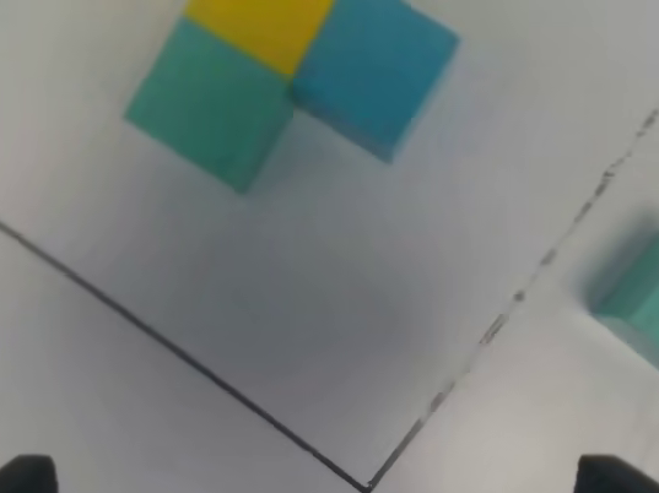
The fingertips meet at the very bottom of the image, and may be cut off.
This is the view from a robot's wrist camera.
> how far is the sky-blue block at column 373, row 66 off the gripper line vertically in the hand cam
up: 5.1 cm
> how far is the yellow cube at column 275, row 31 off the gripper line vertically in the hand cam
up: 6.1 cm
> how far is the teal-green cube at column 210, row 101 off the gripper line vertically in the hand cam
up: 4.1 cm
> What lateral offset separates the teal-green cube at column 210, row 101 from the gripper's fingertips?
left: 3.1 cm
